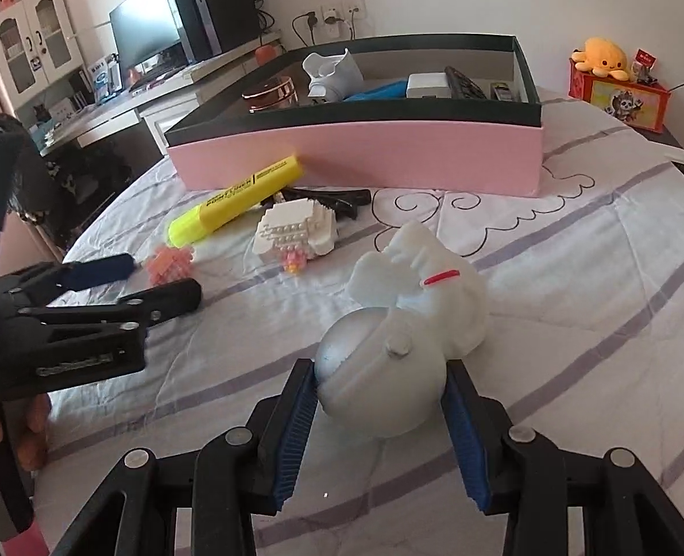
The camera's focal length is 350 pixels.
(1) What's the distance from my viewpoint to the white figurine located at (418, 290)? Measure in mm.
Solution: 116 mm
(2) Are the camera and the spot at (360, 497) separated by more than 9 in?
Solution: No
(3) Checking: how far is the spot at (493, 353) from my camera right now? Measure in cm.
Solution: 12.7 cm
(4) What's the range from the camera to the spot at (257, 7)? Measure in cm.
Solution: 111.7 cm
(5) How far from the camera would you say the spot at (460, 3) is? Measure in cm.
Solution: 89.6 cm
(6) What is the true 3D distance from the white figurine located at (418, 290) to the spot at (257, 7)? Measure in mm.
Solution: 1549 mm
